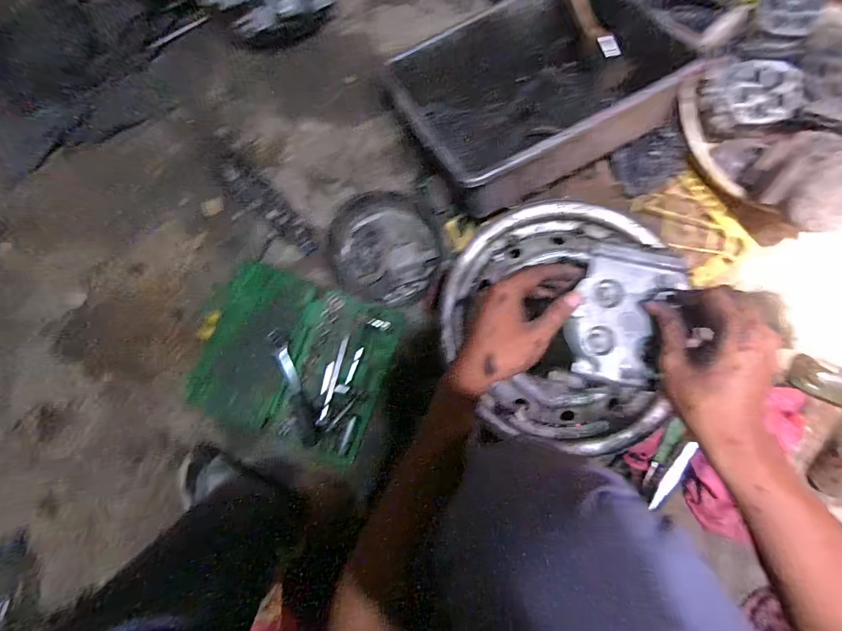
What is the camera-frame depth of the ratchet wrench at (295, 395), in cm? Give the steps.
Opposite edges: (276, 329), (314, 445)
Real size across the view ≈ 20.5 cm
Size in the image = √((314 - 276)² + (445 - 329)²) = 122 px
Focal length ≈ 390 px
Distance = focal length · real size / size in the image = 390 · 20.5 / 122 = 65.5 cm
